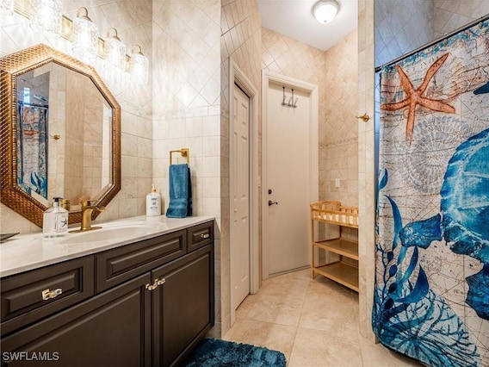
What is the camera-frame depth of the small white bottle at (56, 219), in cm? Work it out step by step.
Edge pixels: (55, 197), (55, 237)
Actual size across the line of sight ≈ 19.3 cm
Size in the image = 237 − 197 = 40 px
Focal length ≈ 230 px
Distance = focal length × actual size ÷ size in the image = 230 × 19.3 ÷ 40 = 111.0 cm
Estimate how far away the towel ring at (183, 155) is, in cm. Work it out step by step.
Edge pixels: (168, 156), (189, 156)
Actual size across the line of sight ≈ 15.9 cm
Size in the image = 189 − 168 = 21 px
Distance = focal length × actual size ÷ size in the image = 230 × 15.9 ÷ 21 = 174.1 cm
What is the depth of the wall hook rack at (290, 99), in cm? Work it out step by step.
Edge pixels: (291, 88), (291, 107)
Actual size across the line of sight ≈ 24.4 cm
Size in the image = 107 − 88 = 19 px
Distance = focal length × actual size ÷ size in the image = 230 × 24.4 ÷ 19 = 295.4 cm
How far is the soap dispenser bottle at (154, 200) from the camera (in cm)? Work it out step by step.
Edge pixels: (153, 184), (153, 216)
Actual size across the line of sight ≈ 24.3 cm
Size in the image = 216 − 184 = 32 px
Distance = focal length × actual size ÷ size in the image = 230 × 24.3 ÷ 32 = 174.7 cm
